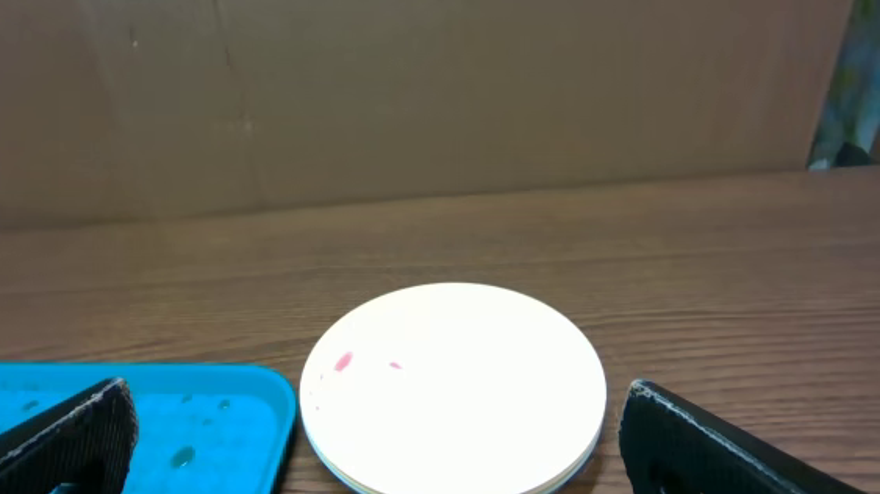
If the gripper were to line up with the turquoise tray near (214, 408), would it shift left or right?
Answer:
left
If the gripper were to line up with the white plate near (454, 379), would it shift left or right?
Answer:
right
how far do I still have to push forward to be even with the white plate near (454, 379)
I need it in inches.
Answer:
7 inches
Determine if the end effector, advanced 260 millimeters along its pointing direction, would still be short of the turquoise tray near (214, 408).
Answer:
no
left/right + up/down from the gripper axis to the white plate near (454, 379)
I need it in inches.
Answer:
2 inches right, then 6 inches down
